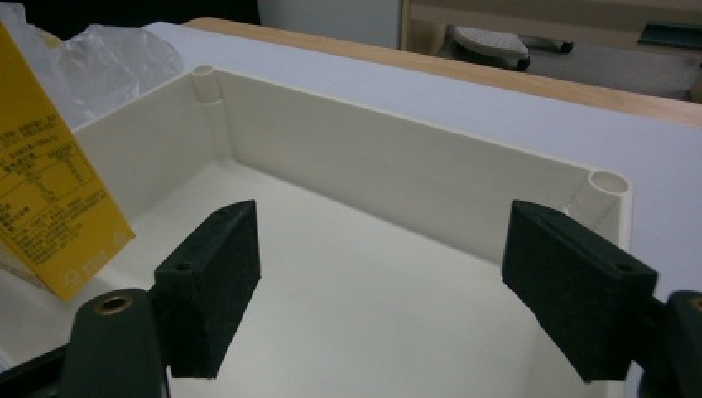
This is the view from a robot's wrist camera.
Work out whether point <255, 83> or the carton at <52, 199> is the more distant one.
I'd go with point <255, 83>.

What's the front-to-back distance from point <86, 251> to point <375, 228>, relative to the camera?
9.4 cm.

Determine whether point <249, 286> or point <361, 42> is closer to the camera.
Going with point <249, 286>.

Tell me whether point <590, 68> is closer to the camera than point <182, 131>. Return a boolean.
false

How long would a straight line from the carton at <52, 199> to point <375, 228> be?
Roughly 17.9 cm.

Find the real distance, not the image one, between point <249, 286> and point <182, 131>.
It's about 22.7 cm.

